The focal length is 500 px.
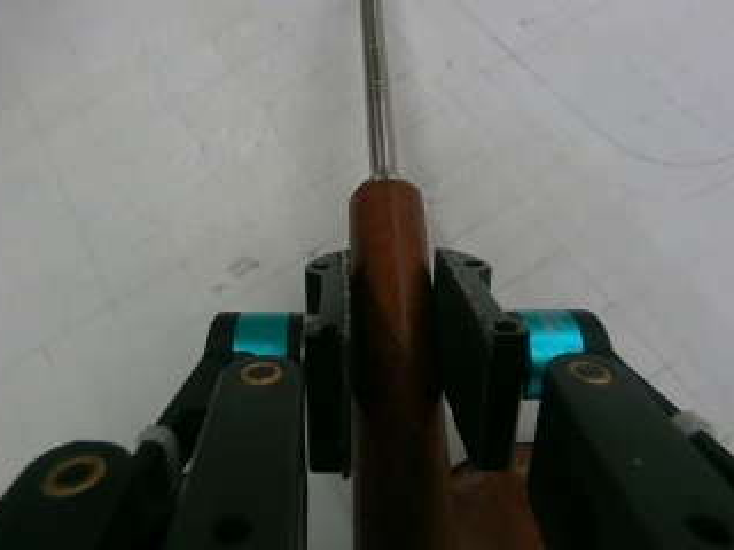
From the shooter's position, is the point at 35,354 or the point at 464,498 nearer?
the point at 464,498

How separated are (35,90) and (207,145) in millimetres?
78

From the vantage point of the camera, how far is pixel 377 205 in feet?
0.369

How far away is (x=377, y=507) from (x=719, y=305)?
0.103 metres

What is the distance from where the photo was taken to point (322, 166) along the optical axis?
15.5 centimetres

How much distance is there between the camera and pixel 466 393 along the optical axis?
3.28 inches

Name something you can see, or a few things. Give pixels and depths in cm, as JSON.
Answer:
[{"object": "reddish-brown wooden handle", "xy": [395, 344], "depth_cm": 9.3}, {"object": "white mat", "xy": [63, 173], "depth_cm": 16.4}, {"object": "thin metal shaft", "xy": [377, 92], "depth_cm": 15.6}]

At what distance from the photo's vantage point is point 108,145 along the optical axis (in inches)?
6.56

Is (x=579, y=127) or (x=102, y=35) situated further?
(x=102, y=35)

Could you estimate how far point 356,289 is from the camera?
10.2cm

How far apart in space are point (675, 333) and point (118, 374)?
0.147 m

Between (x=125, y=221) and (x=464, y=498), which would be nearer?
(x=464, y=498)

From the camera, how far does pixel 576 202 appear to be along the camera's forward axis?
14.2cm

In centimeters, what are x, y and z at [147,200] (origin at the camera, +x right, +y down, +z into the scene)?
(-7.1, -2.4, 15.7)

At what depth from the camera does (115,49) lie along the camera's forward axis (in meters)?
0.183

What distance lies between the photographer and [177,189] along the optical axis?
0.516ft

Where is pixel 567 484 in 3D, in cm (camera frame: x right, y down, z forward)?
(2.5, 2.6, 6.4)

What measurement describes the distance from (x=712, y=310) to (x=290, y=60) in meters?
0.147
